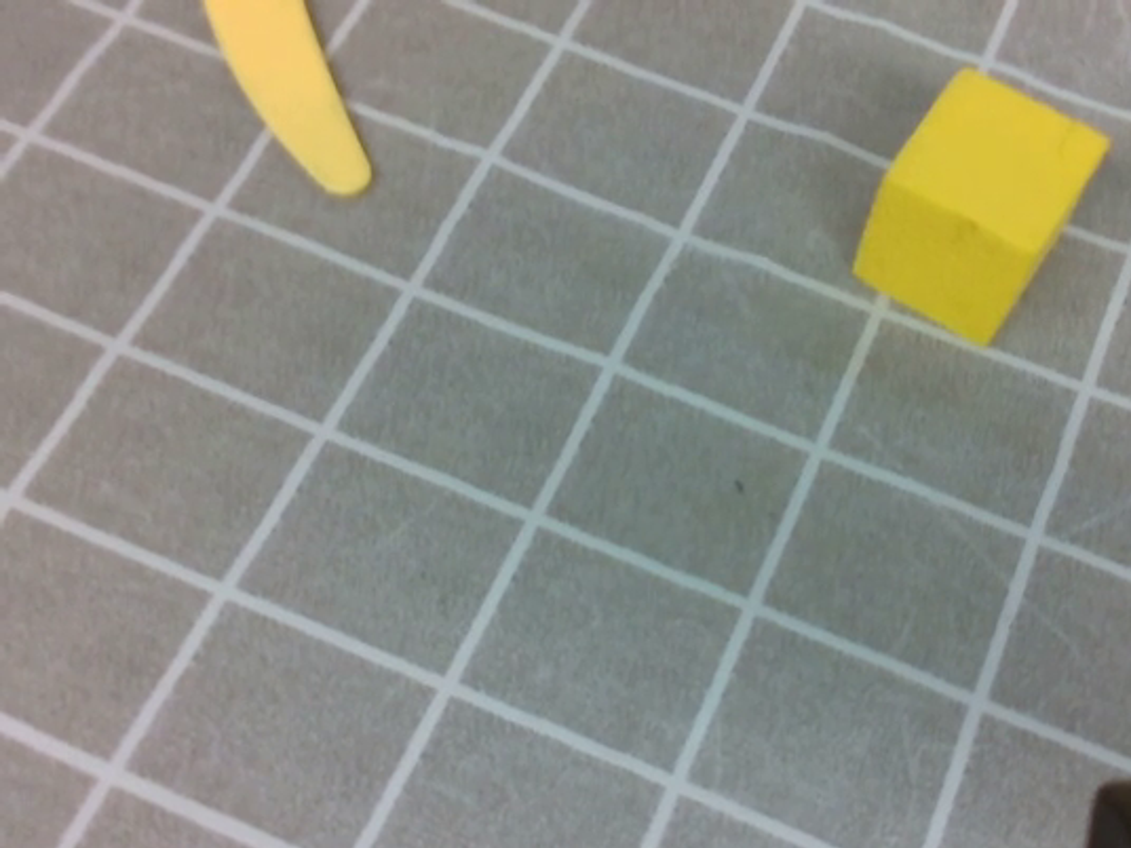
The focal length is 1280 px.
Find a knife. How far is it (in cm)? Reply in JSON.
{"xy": [283, 85], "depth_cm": 30.0}
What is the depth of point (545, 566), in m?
0.259
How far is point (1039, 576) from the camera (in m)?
0.265
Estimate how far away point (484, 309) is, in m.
0.282
